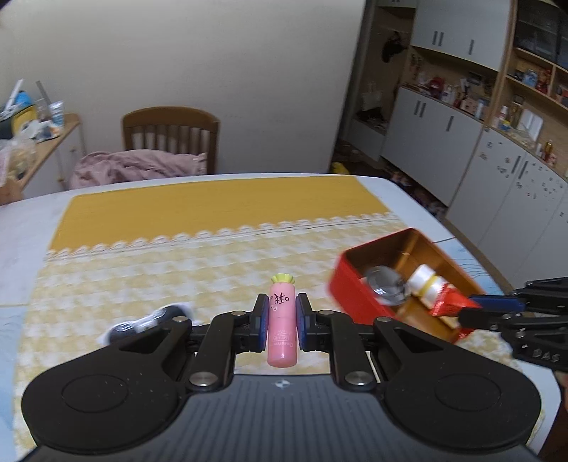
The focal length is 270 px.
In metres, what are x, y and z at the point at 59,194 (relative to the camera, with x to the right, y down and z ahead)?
(-0.500, -0.095, 0.437)

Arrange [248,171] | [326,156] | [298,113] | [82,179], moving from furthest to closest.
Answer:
[326,156]
[248,171]
[298,113]
[82,179]

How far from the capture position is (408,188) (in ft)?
7.727

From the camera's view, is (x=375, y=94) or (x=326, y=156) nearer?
(x=326, y=156)

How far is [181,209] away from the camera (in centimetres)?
45.5

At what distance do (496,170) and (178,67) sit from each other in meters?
2.113

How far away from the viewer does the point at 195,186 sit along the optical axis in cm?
51.8

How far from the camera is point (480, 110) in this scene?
1.498 metres

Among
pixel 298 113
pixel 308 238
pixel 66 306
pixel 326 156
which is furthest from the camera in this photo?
pixel 326 156

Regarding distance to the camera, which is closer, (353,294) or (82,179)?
(353,294)

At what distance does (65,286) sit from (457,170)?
2.398 m

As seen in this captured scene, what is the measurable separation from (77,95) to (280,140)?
1.014 meters

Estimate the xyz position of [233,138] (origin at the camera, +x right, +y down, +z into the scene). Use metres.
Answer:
(-0.231, -0.466, 1.190)

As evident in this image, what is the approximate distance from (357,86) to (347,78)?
188.8 cm

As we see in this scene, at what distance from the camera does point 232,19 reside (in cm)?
81.5

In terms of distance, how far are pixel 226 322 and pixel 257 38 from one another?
1211 millimetres

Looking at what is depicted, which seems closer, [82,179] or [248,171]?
[82,179]

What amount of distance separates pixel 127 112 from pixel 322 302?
109.9cm

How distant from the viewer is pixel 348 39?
1024 millimetres

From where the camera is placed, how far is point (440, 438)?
0.035 meters

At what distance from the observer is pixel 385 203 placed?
0.593 m

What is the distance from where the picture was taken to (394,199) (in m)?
0.619

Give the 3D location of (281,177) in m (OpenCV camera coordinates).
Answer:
(-0.001, -0.135, 0.598)
